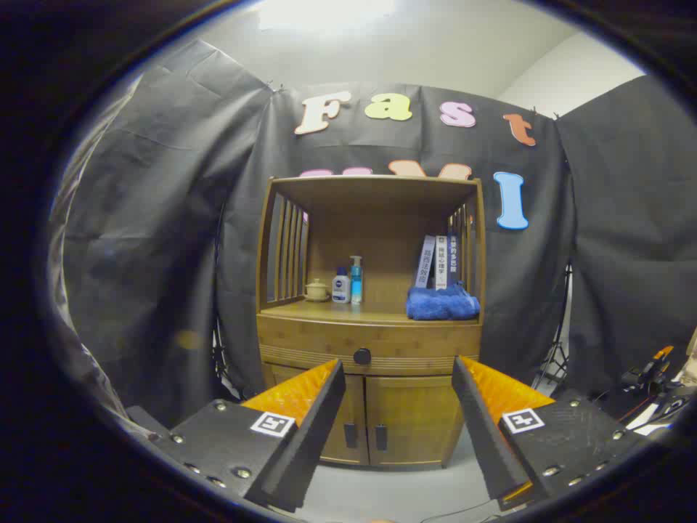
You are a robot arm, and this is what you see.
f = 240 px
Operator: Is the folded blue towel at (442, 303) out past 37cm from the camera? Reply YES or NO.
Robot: YES
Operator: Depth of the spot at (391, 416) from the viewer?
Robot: Roughly 48.2cm
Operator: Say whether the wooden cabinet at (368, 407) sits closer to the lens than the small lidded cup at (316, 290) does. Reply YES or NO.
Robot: YES
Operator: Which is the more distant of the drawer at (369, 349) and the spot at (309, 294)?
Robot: The spot at (309, 294)
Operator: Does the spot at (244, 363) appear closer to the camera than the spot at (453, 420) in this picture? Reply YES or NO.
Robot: NO
